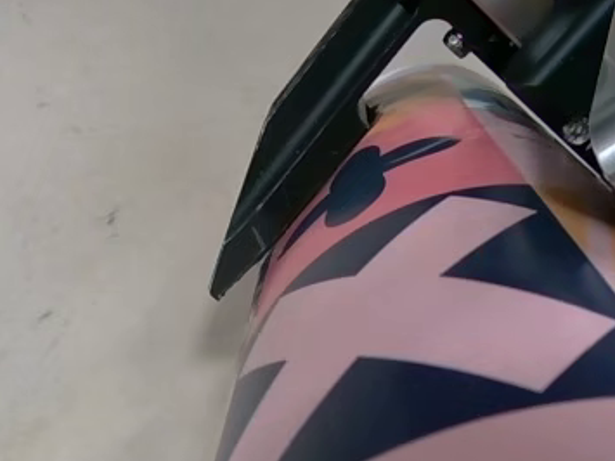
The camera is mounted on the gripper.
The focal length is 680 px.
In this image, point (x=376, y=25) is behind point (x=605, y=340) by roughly 6.4 cm.
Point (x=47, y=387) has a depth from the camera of 15.5 cm.
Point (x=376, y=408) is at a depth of 5.8 cm.
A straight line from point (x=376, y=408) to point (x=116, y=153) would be 12.1 cm long.
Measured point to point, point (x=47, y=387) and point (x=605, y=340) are 13.1 cm apart.
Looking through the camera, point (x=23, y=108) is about 15.8 cm away.
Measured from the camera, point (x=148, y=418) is 16.2 cm away.
